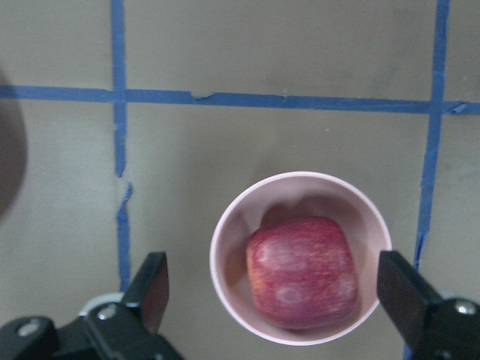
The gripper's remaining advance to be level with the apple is 4.7 cm.
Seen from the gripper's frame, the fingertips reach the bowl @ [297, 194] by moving 2.4 cm right, 0.5 cm up and 10.6 cm forward.
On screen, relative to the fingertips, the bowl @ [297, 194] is higher.
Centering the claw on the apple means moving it 2.1 cm right and 3.0 cm down.
